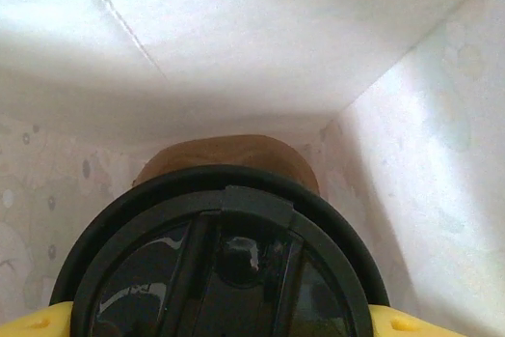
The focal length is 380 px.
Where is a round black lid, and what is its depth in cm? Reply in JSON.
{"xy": [214, 294], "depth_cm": 8.5}
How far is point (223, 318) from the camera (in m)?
0.08
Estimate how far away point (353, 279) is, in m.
0.08
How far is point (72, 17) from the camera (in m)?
0.08
